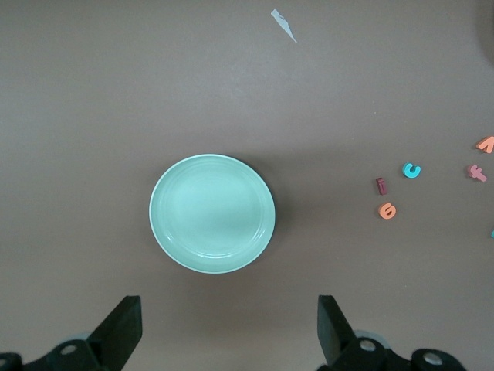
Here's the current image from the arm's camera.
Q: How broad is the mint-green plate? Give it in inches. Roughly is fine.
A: 8
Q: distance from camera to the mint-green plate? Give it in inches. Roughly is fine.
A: 19
